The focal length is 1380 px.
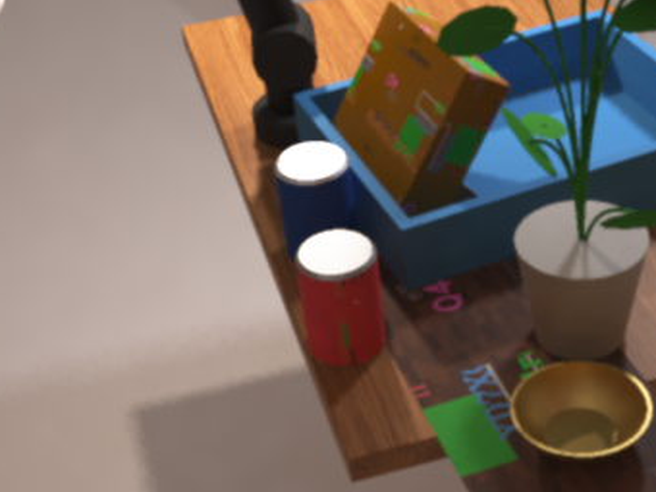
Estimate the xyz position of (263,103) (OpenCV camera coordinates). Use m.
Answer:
(-0.075, -0.166, 1.639)

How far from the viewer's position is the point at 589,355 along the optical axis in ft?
4.134

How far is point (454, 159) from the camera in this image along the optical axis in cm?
140.4

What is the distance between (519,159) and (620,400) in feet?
1.395

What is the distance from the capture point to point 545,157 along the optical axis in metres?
1.161

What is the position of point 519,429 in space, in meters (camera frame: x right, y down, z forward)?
(0.162, 0.154, 1.149)

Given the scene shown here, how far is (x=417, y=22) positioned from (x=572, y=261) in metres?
0.380

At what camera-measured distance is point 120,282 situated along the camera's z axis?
2650 mm

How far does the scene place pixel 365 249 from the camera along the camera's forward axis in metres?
1.253

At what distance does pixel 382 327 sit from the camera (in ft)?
4.248

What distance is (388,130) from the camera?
1458 mm

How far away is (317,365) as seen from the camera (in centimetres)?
129.9

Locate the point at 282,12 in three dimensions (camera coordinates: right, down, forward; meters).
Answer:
(-0.049, -0.255, 1.539)

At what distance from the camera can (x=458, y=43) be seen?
3.524ft
